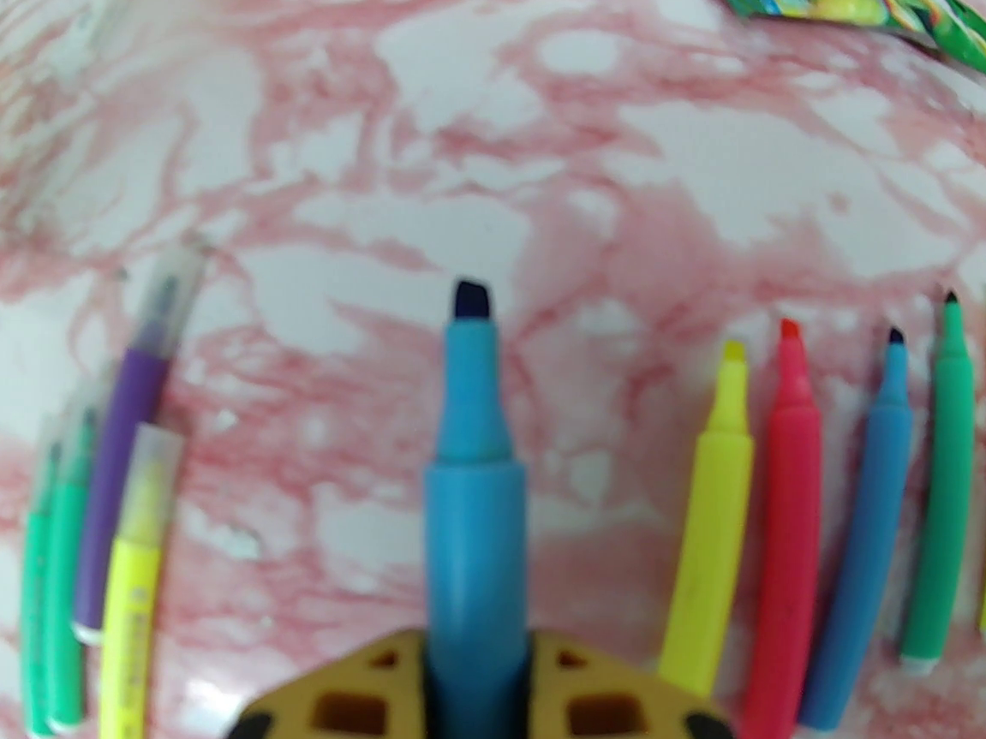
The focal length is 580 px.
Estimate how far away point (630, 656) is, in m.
0.13
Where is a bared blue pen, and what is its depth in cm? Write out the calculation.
Pixel: (471, 448)
Endpoints: (426, 562), (526, 561)
Span in pixels = sqrt((526 - 426)^2 + (562 - 561)^2) = 100 px
Real span: about 1.4 cm
Depth = focal length * real span / span in pixels = 580 * 1.4 / 100 = 8.1 cm
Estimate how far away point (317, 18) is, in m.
0.19
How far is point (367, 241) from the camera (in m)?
0.16
